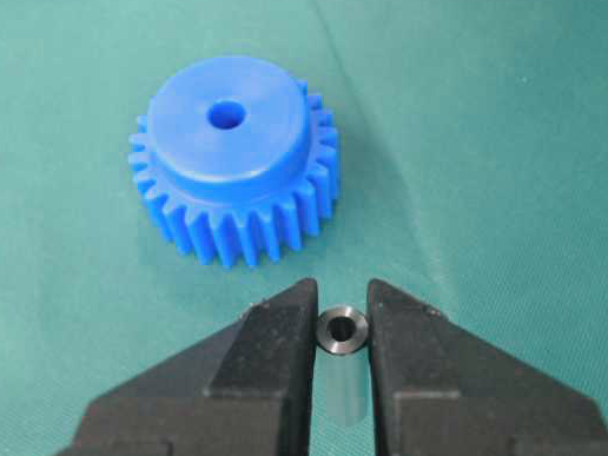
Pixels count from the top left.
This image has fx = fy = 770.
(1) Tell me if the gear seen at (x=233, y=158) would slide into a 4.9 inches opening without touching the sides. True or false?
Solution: True.
